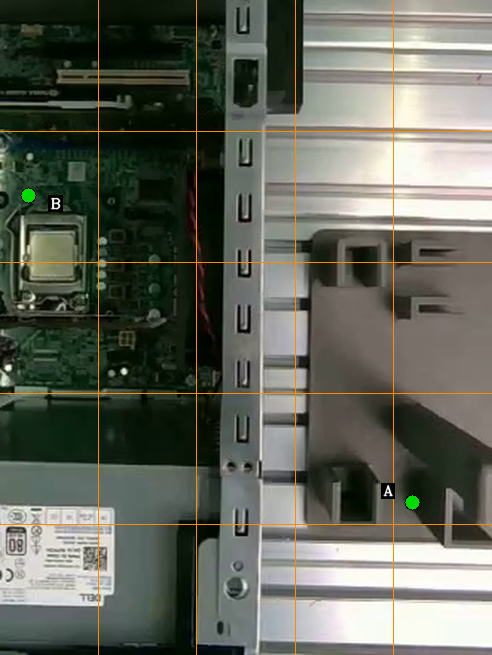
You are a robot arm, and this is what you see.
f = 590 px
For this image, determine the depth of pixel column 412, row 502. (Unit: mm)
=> approx. 415 mm
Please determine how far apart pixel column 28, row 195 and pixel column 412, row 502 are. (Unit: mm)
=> approx. 332 mm
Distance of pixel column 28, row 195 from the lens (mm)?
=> approx. 380 mm
